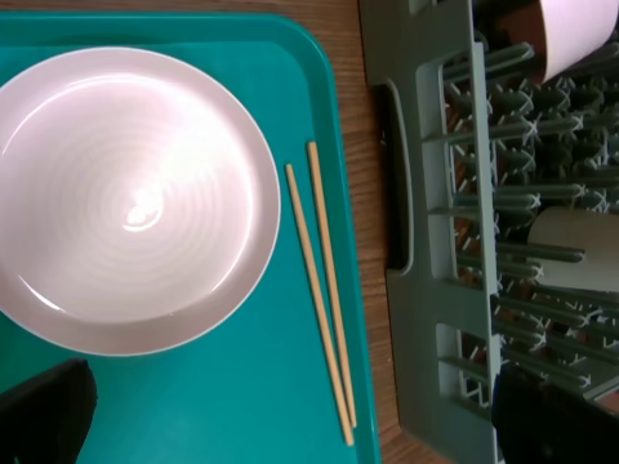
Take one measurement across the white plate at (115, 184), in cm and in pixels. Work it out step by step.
Real span ≈ 18.0 cm
Edge pixels: (115, 48), (115, 353)
Span in the image = 353 − 48 = 305 px
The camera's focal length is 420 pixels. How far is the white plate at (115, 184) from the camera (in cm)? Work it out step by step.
Depth = focal length × real span ÷ span in the image = 420 × 18.0 ÷ 305 = 24.8 cm
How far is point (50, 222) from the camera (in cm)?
24.6
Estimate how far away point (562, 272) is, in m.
0.360
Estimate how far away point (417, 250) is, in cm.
32.2
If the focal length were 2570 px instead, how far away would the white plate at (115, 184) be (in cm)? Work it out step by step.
Depth = focal length × real span ÷ span in the image = 2570 × 18.0 ÷ 305 = 151.7 cm
